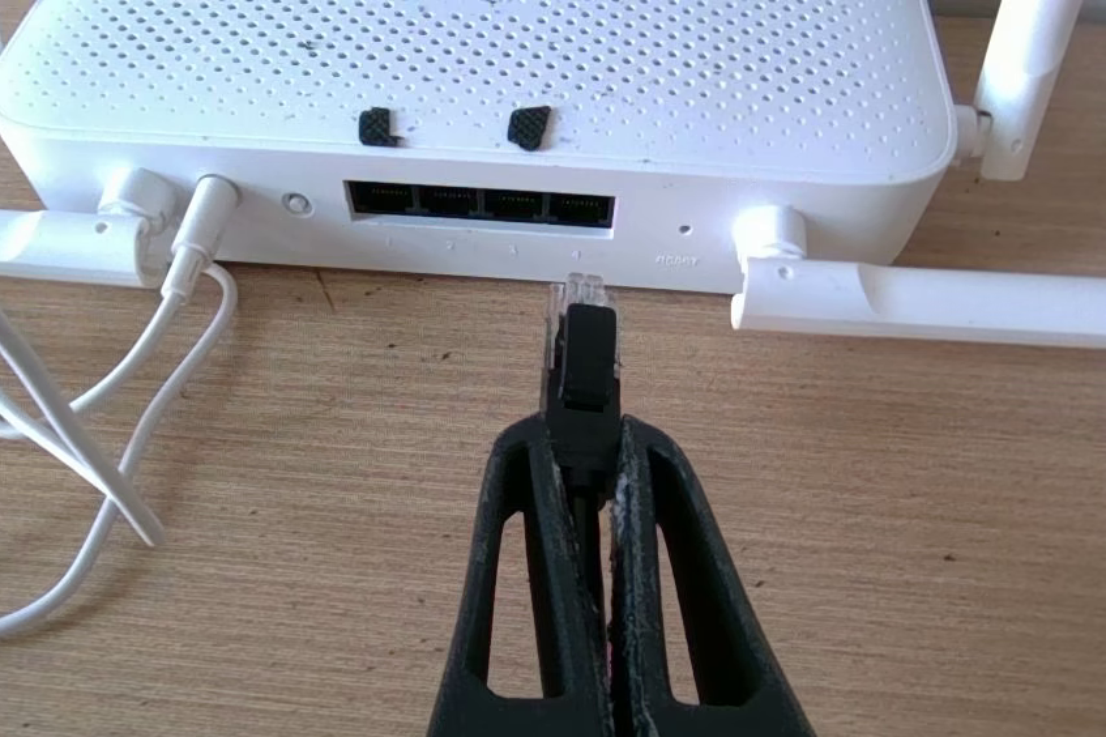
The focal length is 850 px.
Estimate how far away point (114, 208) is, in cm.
17.0
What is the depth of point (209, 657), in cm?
15.2
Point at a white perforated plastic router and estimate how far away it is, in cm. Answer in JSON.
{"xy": [738, 106], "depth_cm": 16.8}
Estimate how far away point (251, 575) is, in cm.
15.9
